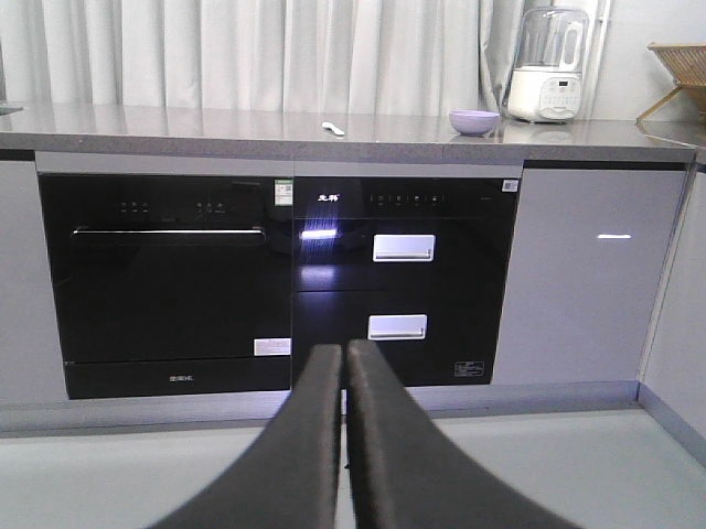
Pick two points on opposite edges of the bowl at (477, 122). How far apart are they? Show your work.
True size ≈ 12.4 cm
Edges: (451, 122), (498, 122)
Apparent size = 498 - 451 = 47 px
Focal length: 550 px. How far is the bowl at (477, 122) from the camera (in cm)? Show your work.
Depth = focal length × true size / apparent size = 550 × 12.4 / 47 = 145.1 cm
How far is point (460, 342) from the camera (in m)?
1.53
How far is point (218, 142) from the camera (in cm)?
124.2
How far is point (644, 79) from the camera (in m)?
1.90
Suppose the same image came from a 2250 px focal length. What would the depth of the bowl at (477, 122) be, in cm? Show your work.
Depth = focal length × true size / apparent size = 2250 × 12.4 / 47 = 593.6 cm
